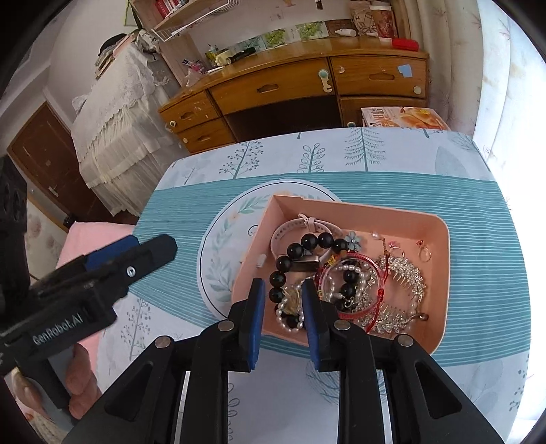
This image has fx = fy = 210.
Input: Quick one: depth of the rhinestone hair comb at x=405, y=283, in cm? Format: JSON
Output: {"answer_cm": 16.1}
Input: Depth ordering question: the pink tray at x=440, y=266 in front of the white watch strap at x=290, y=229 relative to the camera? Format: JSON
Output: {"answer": true}
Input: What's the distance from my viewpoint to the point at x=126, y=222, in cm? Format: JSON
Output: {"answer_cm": 158.6}
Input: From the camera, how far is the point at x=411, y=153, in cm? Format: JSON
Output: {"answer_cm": 24.6}
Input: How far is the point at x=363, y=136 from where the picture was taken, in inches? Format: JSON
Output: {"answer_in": 11.5}
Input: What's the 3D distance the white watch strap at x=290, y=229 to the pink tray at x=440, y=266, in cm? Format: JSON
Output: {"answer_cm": 16.0}
